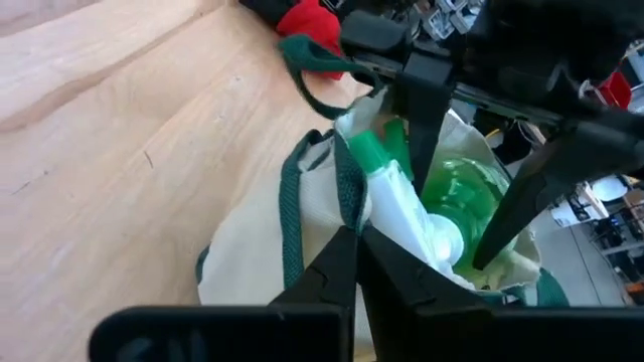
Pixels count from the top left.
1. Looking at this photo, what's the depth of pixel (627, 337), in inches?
1.4 in from the camera.
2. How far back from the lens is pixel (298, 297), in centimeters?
Around 6.1 cm.
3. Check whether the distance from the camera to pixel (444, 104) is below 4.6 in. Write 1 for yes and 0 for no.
0
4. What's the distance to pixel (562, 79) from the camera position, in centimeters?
It's about 14.1 cm away.
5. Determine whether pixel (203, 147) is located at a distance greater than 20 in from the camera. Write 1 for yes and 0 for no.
0
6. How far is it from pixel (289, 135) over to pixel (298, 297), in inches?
About 10.8 in.
